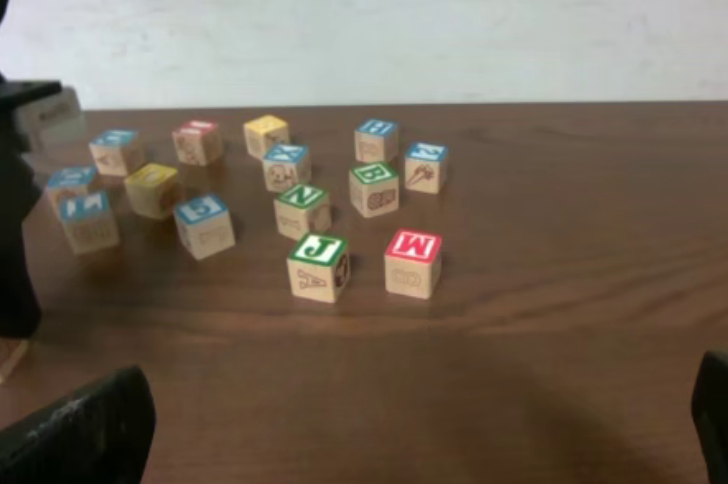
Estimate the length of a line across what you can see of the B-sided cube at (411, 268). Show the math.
Actual size ≈ 4.0 cm
Opposite edges: (406, 293), (419, 232)
Size in pixels = √((419 - 406)² + (293 - 232)²) = 62 px
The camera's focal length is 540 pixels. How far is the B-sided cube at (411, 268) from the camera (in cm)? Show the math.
Depth = focal length · actual size / size in pixels = 540 · 4.0 / 62 = 34.8 cm
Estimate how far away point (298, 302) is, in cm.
34.1
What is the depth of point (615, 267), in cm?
37.0
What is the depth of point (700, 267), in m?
0.368
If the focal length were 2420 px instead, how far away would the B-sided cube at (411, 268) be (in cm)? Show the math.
Depth = focal length · actual size / size in pixels = 2420 · 4.0 / 62 = 156.1 cm
